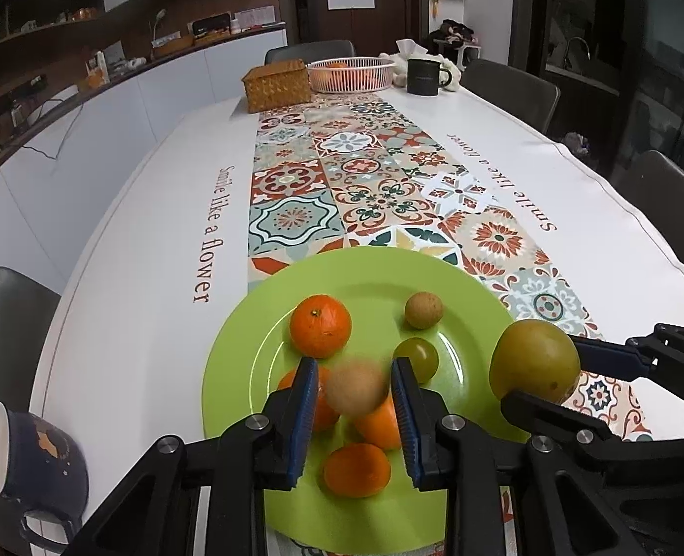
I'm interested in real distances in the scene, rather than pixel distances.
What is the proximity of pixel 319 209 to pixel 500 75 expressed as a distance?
2.358ft

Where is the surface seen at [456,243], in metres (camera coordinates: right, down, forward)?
(0.110, -0.034, 0.278)

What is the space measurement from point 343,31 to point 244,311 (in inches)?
89.29

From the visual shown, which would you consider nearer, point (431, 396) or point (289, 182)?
point (431, 396)

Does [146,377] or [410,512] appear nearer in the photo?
[410,512]

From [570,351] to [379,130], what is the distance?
1.569 feet

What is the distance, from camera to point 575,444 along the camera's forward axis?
68 millimetres

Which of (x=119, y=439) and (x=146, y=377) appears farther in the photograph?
(x=146, y=377)

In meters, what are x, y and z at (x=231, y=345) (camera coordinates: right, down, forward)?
(-0.078, 0.047, 0.200)

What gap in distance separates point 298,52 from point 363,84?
0.55 m

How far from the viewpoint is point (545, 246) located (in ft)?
0.88

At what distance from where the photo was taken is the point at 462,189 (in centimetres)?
34.3

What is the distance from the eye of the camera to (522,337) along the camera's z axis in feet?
0.39

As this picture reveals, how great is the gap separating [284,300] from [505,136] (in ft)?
1.72

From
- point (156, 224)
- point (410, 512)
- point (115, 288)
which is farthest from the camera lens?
point (156, 224)

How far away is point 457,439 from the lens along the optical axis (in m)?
0.07

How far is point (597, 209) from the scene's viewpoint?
12.42 inches

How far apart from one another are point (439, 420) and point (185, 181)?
494 mm

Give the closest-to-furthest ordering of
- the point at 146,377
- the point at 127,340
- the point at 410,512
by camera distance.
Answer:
the point at 410,512 → the point at 146,377 → the point at 127,340

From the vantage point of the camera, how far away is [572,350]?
108 mm

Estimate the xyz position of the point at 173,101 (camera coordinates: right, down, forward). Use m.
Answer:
(-1.001, -1.041, 1.358)

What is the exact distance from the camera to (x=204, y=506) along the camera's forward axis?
0.459 feet

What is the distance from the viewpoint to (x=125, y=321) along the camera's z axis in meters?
0.25
